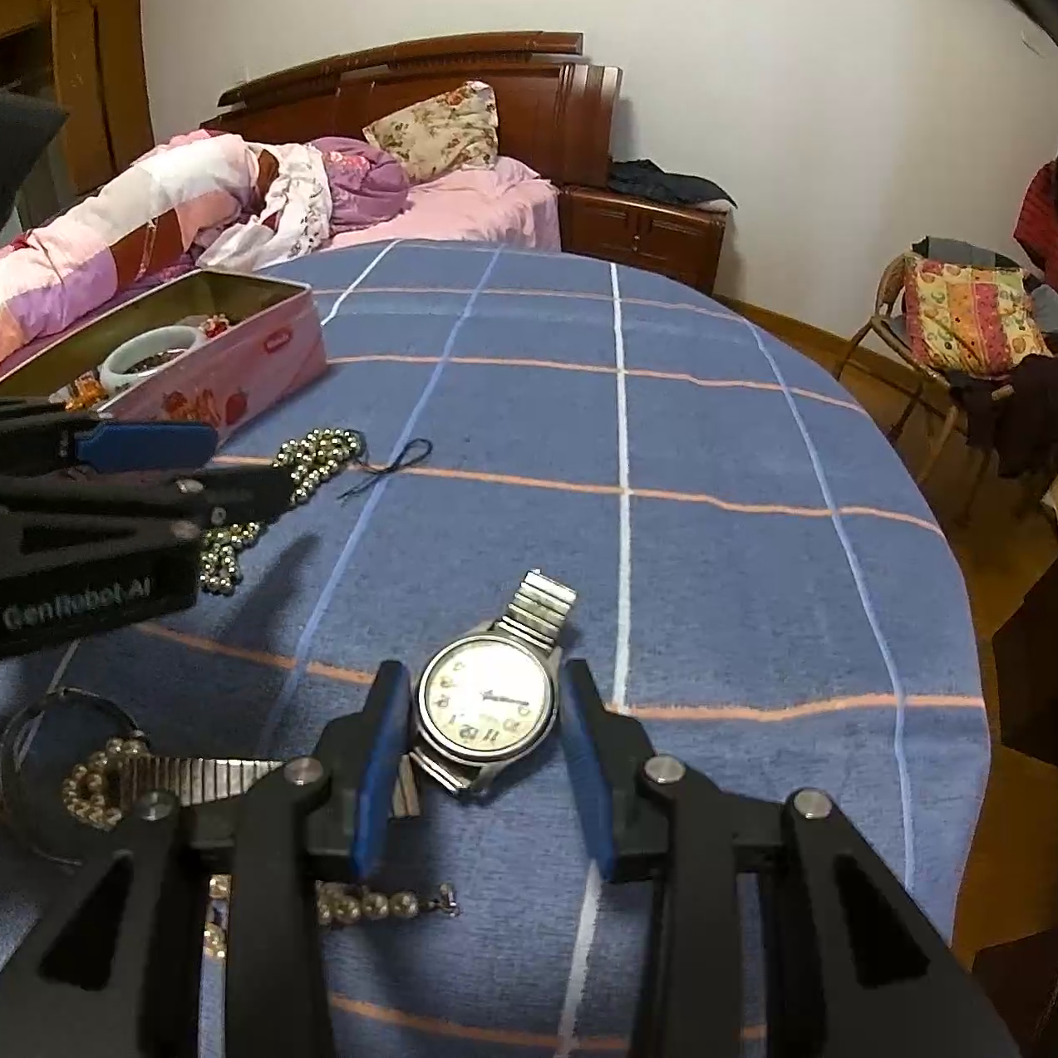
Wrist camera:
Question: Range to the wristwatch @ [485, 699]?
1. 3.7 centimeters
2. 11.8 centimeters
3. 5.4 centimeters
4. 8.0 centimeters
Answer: 2. 11.8 centimeters

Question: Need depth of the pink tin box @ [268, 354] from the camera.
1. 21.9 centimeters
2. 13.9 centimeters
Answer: 1. 21.9 centimeters

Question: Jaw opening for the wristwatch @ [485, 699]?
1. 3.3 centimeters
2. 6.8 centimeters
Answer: 1. 3.3 centimeters

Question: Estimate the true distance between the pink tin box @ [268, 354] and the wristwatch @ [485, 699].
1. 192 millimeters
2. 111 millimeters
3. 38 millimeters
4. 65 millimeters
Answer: 1. 192 millimeters

